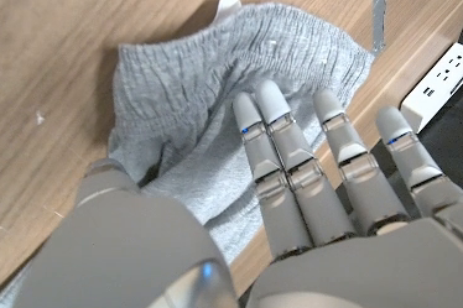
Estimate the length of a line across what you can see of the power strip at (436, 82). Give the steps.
Physical size ≈ 6.2 cm
Edge pixels: (427, 74), (451, 96)
Size in the image = √((451 - 427)² + (96 - 74)²) = 33 px
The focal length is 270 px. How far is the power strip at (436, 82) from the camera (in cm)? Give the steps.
Distance = focal length × physical size / size in the image = 270 × 6.2 / 33 = 50.7 cm
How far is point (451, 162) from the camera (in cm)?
50.1
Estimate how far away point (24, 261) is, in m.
0.18
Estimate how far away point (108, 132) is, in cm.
16.3
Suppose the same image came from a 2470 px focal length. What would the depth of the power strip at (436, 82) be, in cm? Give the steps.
Distance = focal length × physical size / size in the image = 2470 × 6.2 / 33 = 464.1 cm
